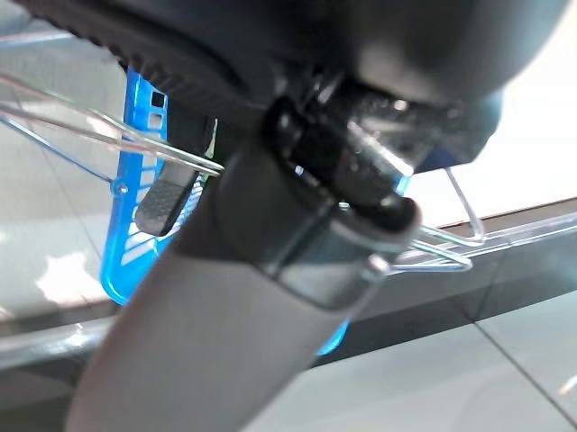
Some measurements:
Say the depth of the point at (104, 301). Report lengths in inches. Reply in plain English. The point at (104, 301) sits about 23.6 inches away.
